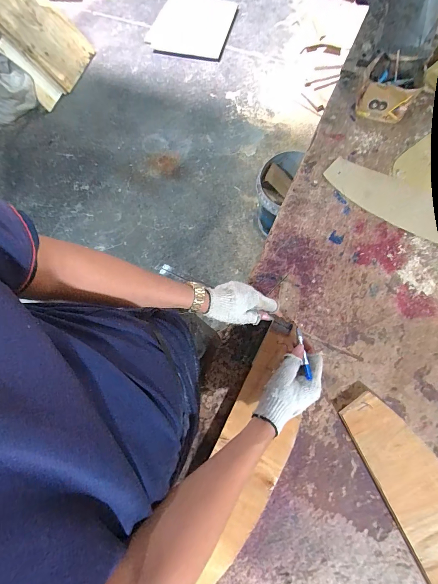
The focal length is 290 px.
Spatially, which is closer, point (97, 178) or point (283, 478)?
point (283, 478)

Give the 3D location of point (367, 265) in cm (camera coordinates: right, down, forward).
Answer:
(30.8, -5.5, 60.7)

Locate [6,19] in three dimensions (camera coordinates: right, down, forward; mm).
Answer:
(-1094, -1406, 1504)

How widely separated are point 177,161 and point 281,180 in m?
0.624

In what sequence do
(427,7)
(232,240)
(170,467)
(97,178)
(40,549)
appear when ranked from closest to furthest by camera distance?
(40,549), (170,467), (427,7), (232,240), (97,178)

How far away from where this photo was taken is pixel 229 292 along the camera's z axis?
1.732 ft

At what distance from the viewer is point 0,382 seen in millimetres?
187

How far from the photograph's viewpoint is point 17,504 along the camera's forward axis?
18.6 centimetres

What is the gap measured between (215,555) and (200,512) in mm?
199

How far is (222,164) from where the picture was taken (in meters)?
1.506

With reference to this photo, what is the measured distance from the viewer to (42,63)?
1596 mm

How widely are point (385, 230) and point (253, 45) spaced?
1522 millimetres

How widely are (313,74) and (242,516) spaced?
5.943ft

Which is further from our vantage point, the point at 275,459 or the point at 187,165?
the point at 187,165

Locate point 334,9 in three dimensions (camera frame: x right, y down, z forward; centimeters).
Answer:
(57.2, -140.1, 144.8)

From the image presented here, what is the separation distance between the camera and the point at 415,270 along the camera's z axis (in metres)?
0.595

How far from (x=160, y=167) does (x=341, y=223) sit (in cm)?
119.4

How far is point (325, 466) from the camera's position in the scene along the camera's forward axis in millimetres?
514

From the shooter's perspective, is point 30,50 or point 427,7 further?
point 30,50

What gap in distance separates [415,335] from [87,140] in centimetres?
177.8

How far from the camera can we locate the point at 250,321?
1.773 ft

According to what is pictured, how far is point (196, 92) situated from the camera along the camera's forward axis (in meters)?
1.564

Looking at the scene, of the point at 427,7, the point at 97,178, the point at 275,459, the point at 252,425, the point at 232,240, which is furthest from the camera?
the point at 97,178
